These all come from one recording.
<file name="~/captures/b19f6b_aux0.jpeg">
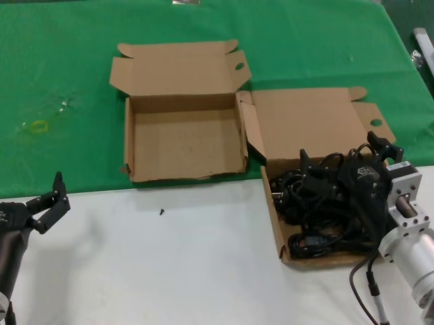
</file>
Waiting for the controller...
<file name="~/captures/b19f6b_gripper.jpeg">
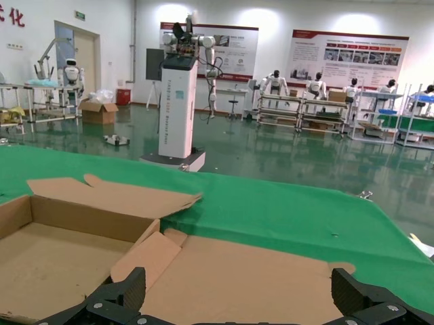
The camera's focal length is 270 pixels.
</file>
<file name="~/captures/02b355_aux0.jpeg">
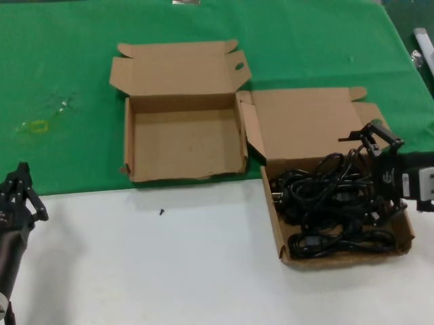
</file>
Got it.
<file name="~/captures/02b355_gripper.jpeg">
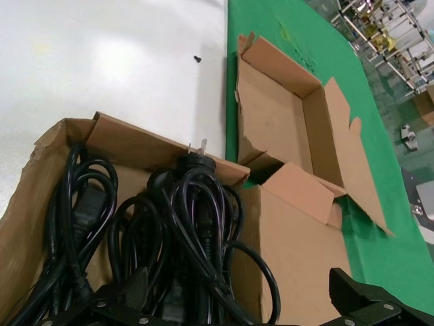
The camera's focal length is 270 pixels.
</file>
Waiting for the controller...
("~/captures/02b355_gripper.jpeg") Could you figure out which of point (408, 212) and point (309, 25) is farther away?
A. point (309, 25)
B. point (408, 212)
A
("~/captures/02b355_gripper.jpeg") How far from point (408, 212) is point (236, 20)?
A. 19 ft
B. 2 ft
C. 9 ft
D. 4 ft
B
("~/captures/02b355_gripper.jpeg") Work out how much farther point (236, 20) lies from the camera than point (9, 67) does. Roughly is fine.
1 ft
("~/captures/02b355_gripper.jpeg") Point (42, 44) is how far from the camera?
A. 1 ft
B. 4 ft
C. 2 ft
A
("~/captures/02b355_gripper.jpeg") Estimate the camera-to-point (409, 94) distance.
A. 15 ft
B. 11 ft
A
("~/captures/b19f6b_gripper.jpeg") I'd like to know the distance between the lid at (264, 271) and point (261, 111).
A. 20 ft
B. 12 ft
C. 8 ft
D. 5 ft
A
